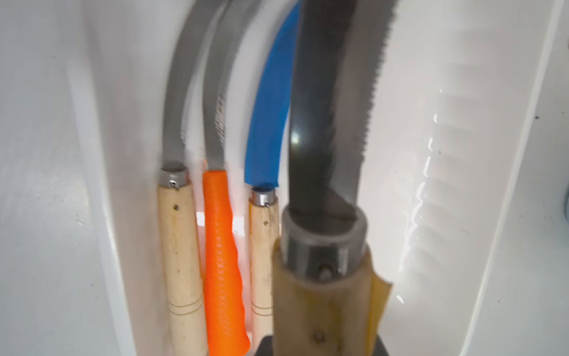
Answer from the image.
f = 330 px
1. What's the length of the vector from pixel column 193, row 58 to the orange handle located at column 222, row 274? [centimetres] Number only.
14.2
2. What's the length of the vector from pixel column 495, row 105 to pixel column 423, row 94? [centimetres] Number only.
5.2
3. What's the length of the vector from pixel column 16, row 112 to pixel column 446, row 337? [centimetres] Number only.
34.9
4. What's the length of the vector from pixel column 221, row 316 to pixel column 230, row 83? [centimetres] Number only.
16.0
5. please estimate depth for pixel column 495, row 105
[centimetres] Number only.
22.6
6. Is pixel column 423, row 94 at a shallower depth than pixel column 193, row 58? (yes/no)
No
